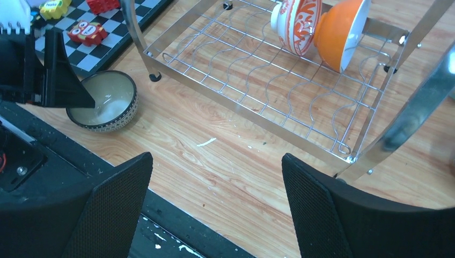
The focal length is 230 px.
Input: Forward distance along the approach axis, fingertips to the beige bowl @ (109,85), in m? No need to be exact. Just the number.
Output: 0.24
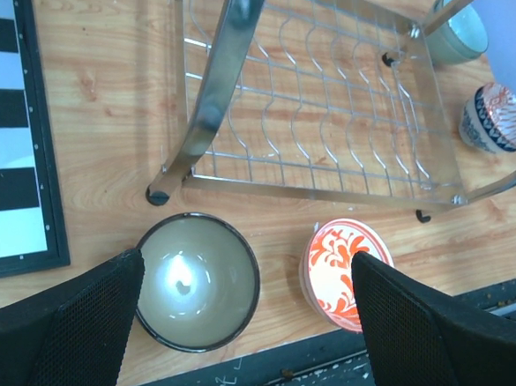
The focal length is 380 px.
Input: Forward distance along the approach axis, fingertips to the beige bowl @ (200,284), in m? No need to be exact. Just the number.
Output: 0.09
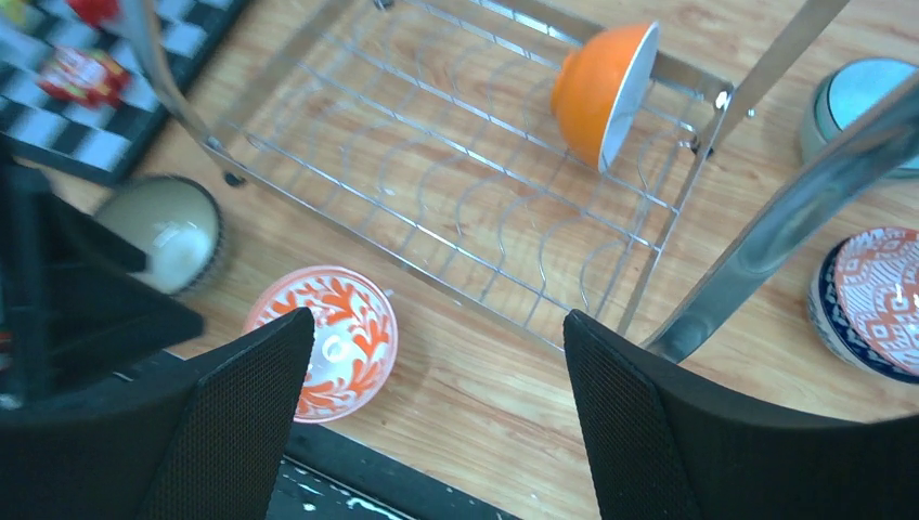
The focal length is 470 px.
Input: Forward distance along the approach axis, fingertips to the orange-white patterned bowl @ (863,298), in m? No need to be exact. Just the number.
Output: 0.11
